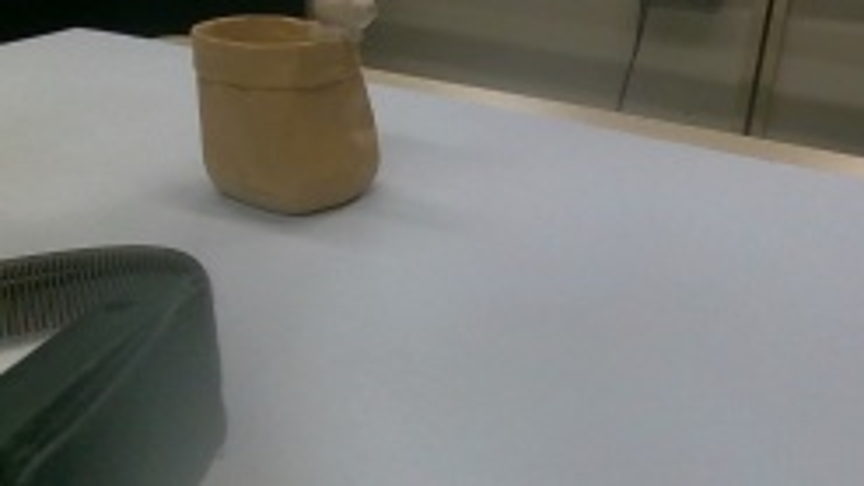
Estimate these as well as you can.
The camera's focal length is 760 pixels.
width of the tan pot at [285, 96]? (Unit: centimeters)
approximately 7.7 centimeters
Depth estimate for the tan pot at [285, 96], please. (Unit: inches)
approximately 12.9 inches
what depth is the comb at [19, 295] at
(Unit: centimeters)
approximately 26.5 centimeters
